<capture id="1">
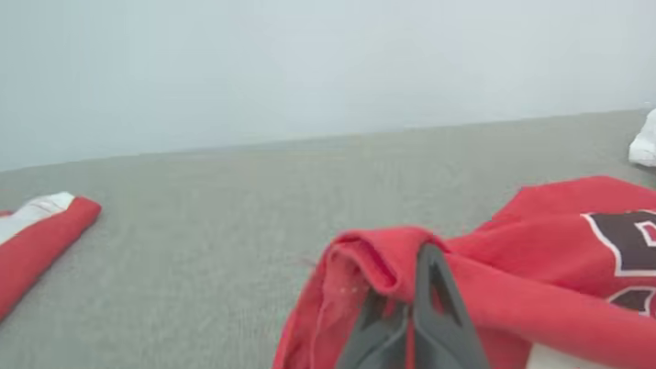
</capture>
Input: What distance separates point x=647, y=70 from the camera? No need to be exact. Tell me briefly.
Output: Around 562 mm.
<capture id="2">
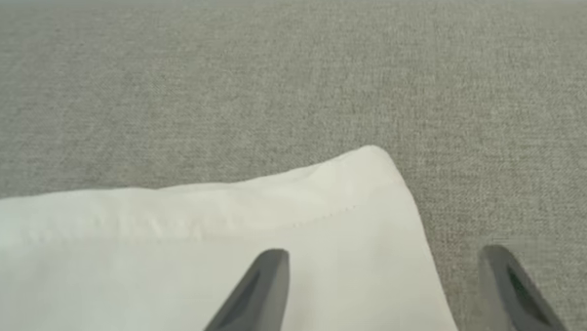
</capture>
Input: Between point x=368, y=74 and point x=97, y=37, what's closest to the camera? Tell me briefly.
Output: Point x=368, y=74 is closer.
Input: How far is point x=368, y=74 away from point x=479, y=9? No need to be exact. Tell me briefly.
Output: Somewhere around 56 mm.
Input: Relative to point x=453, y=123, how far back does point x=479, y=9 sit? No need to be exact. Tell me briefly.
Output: That's about 40 mm.
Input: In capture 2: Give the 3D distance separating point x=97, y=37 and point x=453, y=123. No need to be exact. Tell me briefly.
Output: I'd say 141 mm.
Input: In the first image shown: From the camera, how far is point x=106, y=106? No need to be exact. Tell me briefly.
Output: It's roughly 519 mm from the lens.
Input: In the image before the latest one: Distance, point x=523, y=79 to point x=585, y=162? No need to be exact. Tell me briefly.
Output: 273 mm
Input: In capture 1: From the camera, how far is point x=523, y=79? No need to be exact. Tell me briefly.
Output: I'd say 553 mm.
